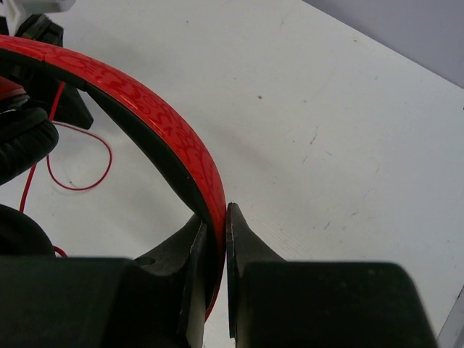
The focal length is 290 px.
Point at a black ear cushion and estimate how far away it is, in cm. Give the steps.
Pixel: (22, 151)
Edge pixels: (16, 135), (32, 165)
Apparent size = √((32 − 16)² + (165 − 135)²) = 34 px
Physical size ≈ 1.4 cm
Distance from the camera = focal length × physical size ÷ apparent size = 290 × 1.4 ÷ 34 = 11.9 cm
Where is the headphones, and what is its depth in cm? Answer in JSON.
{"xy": [150, 122], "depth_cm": 9.6}
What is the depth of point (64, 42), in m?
0.518
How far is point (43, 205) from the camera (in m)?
0.426
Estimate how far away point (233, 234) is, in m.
0.110
